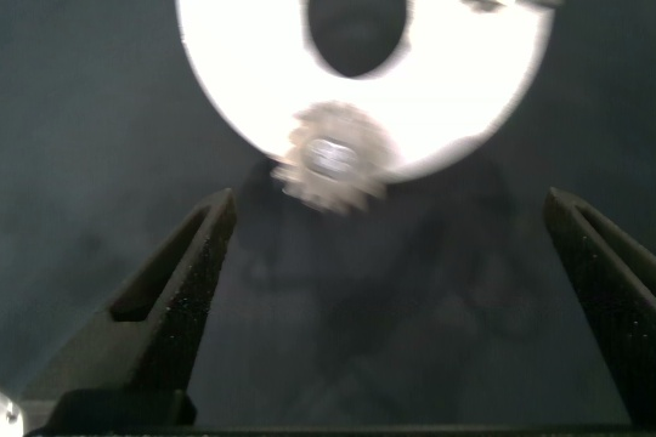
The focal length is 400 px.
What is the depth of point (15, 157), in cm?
18.6
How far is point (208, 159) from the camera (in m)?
0.18
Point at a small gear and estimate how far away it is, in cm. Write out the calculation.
Position in the image: (335, 158)
Endpoints: (289, 138), (375, 175)
Apparent span = √((375 − 289)² + (175 − 138)²) = 94 px
True span ≈ 4.0 cm
Depth = focal length × true span ÷ apparent span = 400 × 4.0 ÷ 94 = 17.0 cm
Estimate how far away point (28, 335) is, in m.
0.22
